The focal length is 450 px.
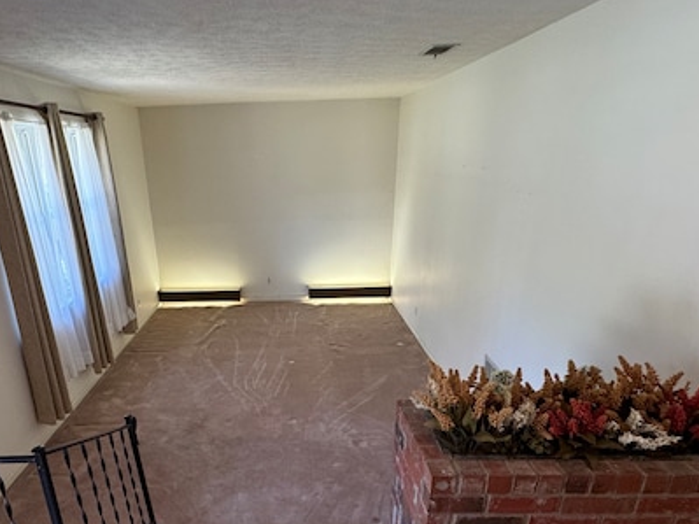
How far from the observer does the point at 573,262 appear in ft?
7.99

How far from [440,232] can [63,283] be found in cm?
338

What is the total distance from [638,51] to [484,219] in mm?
1536

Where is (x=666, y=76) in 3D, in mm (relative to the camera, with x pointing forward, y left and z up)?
(1960, -1114, 646)

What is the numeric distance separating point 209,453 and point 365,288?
390 cm

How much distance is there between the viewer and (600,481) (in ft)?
4.34

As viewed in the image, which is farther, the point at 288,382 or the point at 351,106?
the point at 351,106

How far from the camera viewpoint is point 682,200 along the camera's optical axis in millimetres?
1809

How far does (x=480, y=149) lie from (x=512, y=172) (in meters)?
0.63

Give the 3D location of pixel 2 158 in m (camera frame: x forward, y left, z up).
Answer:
(2.63, 2.17, 0.64)

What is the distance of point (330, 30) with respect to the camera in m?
2.57

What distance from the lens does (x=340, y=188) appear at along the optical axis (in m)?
6.47

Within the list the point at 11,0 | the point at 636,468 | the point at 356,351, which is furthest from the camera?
the point at 356,351

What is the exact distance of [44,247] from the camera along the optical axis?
315 cm

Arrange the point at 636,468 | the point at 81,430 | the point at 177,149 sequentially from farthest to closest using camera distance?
the point at 177,149 → the point at 81,430 → the point at 636,468

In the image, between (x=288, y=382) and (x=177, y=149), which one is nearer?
(x=288, y=382)

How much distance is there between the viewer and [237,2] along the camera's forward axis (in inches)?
78.1

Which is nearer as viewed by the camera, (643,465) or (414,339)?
(643,465)

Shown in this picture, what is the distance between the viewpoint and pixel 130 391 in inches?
155

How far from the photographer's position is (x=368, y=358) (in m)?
4.88

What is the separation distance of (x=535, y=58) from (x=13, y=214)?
3.29 m

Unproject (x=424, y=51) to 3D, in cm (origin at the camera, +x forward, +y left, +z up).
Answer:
(333, -44, 135)

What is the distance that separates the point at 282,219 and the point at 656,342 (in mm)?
5103
